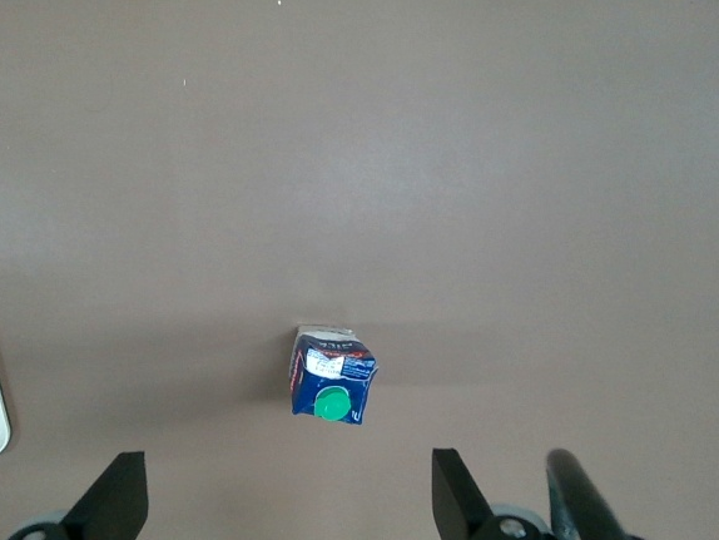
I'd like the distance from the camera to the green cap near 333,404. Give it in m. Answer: Roughly 0.446 m
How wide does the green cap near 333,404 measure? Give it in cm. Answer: Roughly 3.2 cm
